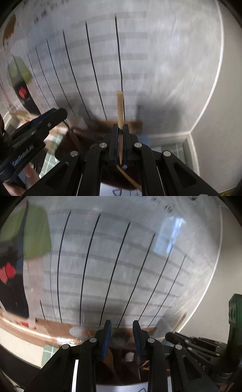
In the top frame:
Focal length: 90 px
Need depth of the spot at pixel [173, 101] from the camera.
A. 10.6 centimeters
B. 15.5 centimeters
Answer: B
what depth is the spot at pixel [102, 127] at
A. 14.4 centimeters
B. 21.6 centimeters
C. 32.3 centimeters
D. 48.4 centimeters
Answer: B
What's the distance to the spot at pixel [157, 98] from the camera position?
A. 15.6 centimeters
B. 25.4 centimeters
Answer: A
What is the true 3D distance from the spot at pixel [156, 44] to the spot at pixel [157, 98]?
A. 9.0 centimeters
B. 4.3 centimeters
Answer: A
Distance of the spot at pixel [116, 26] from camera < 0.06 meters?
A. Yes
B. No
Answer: B
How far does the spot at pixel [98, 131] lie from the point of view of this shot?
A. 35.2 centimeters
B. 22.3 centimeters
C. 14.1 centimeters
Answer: B
